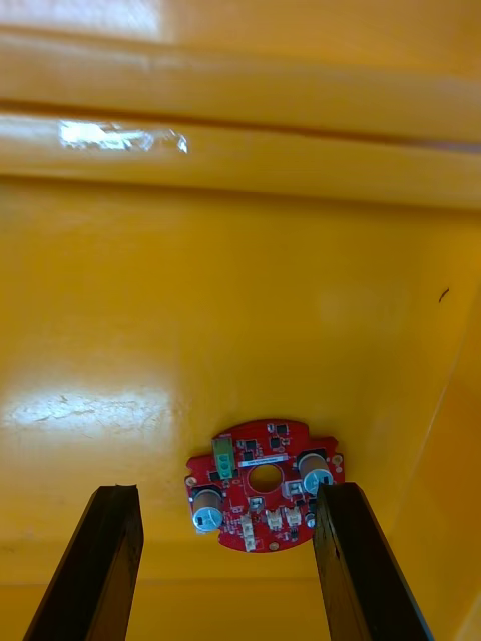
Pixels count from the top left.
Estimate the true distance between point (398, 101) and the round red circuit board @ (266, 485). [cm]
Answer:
20.2 centimeters.
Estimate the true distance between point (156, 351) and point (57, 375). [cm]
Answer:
5.2 centimeters.
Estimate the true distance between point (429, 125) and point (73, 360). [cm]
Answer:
17.5 centimeters.
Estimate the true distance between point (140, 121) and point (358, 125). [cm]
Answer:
5.5 centimeters.
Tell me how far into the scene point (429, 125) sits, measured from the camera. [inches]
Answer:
4.0 inches.
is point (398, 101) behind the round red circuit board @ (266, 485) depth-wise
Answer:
No.
